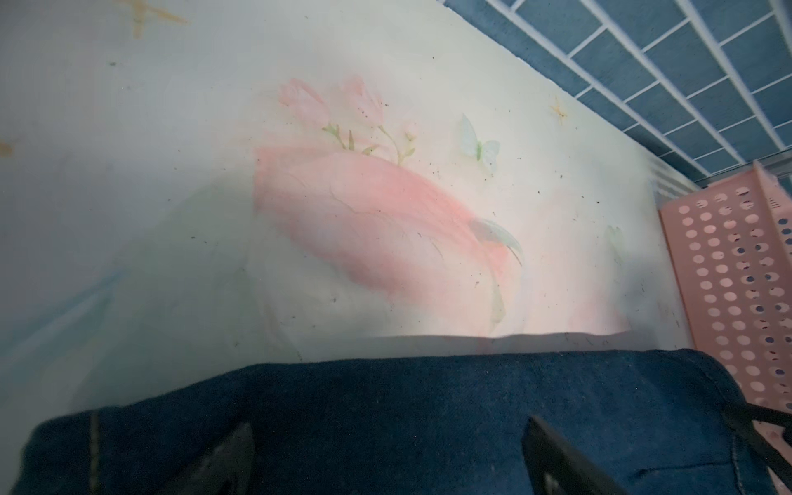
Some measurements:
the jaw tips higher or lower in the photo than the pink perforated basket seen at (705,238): Lower
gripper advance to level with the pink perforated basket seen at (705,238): 24 cm
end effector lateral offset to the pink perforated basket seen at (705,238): Right by 37 cm
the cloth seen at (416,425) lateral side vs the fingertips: Right
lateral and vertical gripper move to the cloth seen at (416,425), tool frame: Right by 1 cm, then down by 2 cm
